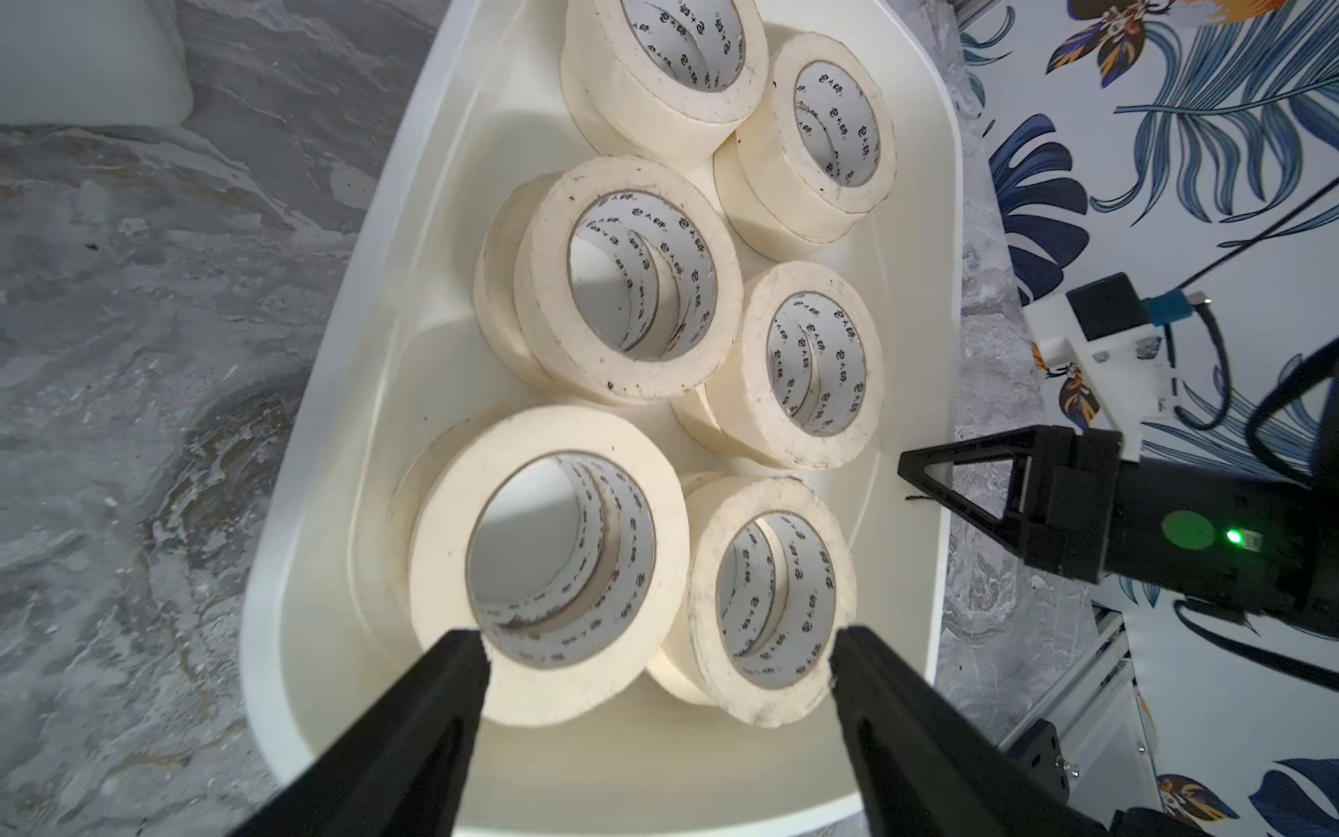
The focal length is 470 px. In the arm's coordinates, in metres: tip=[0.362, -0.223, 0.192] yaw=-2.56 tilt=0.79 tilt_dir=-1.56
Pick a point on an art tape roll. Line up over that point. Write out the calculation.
Art tape roll: at (621, 207)
Spot straight below the gripper: (499, 549)
Gap right in the image: about 0.029 m
Gap up in the image: about 0.146 m
Image right, in the arm's axes = (cos(yaw), sin(yaw)) = (cos(-2.56), sin(-2.56)) = (-0.836, -0.549)
Image up, in the arm's axes = (-sin(yaw), cos(yaw)) = (0.549, -0.836)
Move = gap right * image right + gap up * image up = 0.029 * (-0.836, -0.549) + 0.146 * (0.549, -0.836) = (0.056, -0.138) m
Target = tip + move = (0.362, -0.223) + (0.056, -0.138) = (0.418, -0.361) m
Length of the move = sqrt(0.056^2 + (-0.138)^2) = 0.149 m
Already lined up (within 0.02 m)? 0.149 >= 0.02, so no
